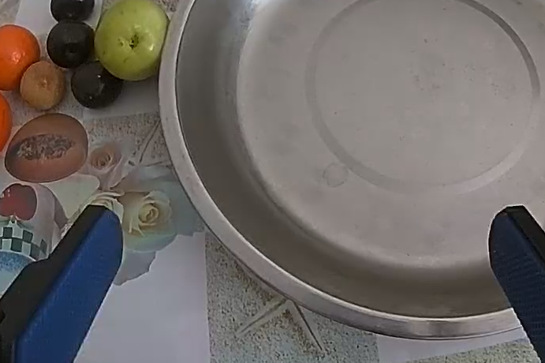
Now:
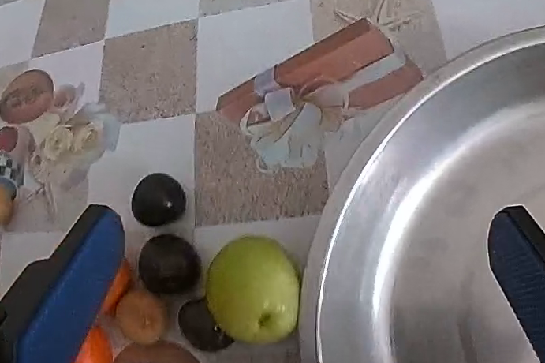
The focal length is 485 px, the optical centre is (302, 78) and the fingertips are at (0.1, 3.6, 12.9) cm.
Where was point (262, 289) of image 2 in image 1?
[135, 17]
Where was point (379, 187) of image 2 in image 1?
out of view
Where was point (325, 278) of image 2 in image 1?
[185, 23]
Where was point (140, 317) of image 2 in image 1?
[39, 76]
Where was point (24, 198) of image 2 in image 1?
out of view
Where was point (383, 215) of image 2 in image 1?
out of view
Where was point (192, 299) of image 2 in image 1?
[84, 63]
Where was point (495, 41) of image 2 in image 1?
out of view
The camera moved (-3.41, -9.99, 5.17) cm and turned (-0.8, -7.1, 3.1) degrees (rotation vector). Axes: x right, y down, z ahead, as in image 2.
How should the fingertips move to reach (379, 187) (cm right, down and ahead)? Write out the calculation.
In image 1: out of view, so can't triangulate
Depth: about 18.8 cm
Right of the camera: about 3.1 cm
Down from the camera: about 4.4 cm
Offset = (right, down, depth) - fingertips = (3.1, 4.4, 18.8) - (0.1, 3.6, 12.9) = (3.0, 0.8, 5.9) cm
If I closed now, would that point be between the fingertips? no
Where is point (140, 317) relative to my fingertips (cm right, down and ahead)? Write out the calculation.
In image 1: (39, 76)
Lens distortion: too large to triangulate
Depth: about 18.2 cm
Right of the camera: about -6.9 cm
Down from the camera: about 10.3 cm
Offset = (right, down, depth) - fingertips = (-6.9, 10.3, 18.2) - (0.1, 3.6, 12.9) = (-7.0, 6.7, 5.3) cm
If I closed now, would that point be between the fingertips? no
